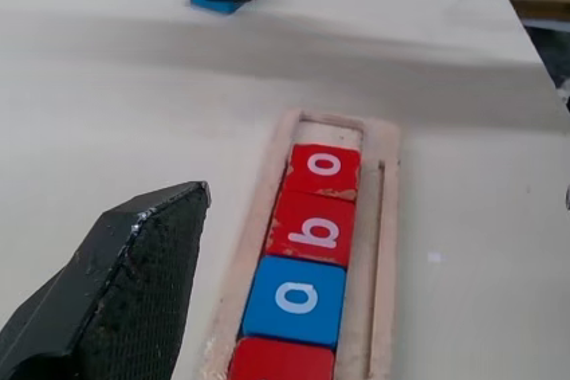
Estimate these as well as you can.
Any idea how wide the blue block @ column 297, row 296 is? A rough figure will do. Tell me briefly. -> Roughly 3 cm.
